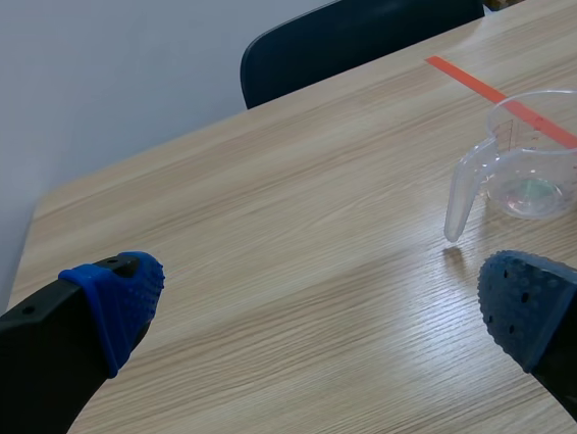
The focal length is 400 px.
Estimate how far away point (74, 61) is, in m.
0.662
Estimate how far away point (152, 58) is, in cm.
78.6
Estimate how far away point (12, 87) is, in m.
0.592
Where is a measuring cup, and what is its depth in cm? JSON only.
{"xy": [547, 135], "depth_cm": 37.0}
